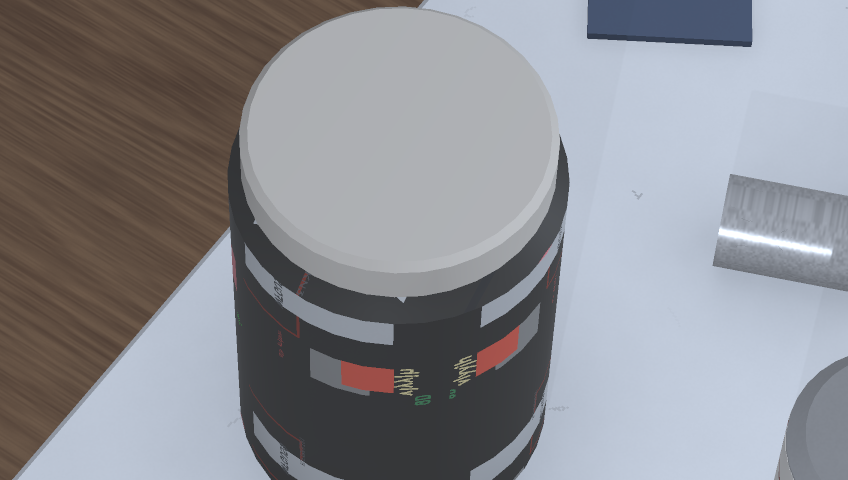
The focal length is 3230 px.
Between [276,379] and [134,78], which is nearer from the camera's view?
[276,379]

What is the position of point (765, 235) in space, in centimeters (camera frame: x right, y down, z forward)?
(9.6, -0.1, 90.6)

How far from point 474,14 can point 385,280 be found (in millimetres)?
220

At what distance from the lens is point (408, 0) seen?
72.96 inches

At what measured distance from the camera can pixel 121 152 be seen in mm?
1794

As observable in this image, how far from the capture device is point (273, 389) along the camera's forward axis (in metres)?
0.835

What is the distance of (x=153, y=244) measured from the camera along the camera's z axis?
1762 millimetres

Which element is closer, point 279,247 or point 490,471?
point 279,247

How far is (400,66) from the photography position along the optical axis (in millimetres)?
796

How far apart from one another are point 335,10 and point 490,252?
3.568 ft

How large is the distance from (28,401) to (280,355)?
91.2 cm

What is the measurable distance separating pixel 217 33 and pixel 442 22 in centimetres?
104.4

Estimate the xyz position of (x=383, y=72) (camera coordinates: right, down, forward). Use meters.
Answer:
(-0.010, -0.041, 0.794)

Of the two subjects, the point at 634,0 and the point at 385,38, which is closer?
the point at 385,38

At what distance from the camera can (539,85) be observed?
79.4 centimetres

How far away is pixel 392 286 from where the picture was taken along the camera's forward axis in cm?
77.1

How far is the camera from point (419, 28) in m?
0.802

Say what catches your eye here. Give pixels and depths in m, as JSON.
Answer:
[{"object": "jar", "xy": [396, 251], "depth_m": 0.767}]
